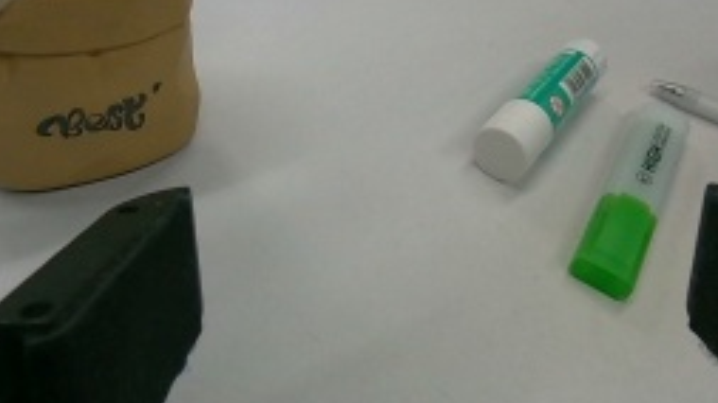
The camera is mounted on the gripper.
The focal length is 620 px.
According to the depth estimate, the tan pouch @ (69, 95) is 188 mm from the camera.
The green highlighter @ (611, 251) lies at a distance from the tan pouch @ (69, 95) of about 193 mm.
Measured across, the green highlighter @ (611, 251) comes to 22 mm.
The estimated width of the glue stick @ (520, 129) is 21 mm.
